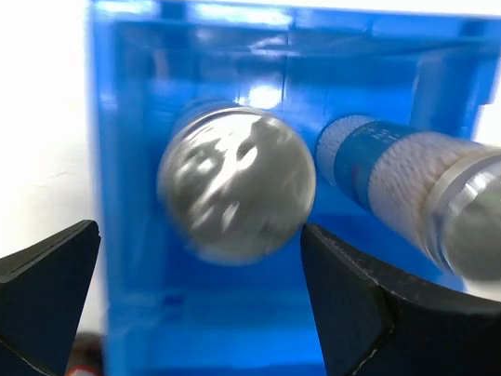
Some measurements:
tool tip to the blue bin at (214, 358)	10in
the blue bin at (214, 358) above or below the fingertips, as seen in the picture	below
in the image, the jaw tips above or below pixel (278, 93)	below
